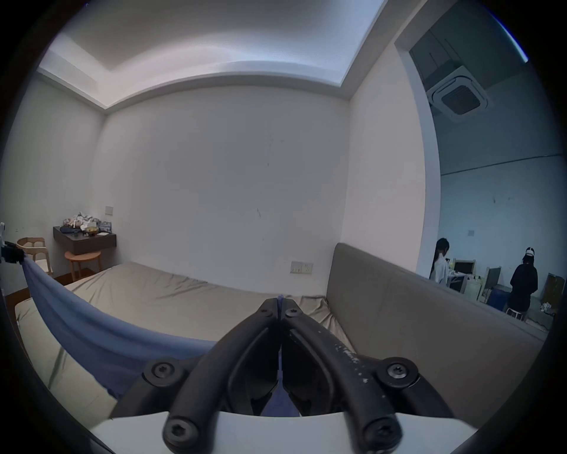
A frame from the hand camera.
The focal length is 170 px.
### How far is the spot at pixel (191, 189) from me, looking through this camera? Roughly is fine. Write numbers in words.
one hundred twenty-five centimetres

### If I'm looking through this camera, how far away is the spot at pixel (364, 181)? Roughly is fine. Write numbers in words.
one hundred two centimetres

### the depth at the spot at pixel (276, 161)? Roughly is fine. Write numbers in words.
one hundred twenty-seven centimetres

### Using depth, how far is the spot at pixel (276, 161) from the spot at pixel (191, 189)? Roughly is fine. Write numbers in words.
seventy-four centimetres

